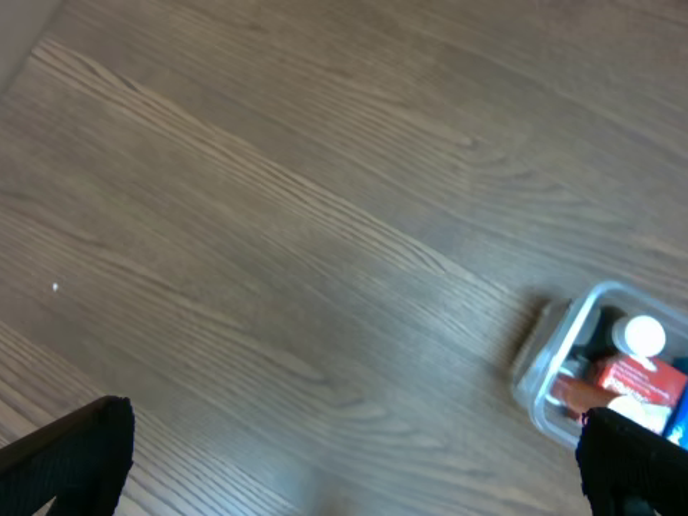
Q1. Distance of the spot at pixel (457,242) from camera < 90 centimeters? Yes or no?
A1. yes

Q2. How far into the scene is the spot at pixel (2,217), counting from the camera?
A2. 49.2 centimeters

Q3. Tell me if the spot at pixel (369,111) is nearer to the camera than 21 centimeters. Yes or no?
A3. no

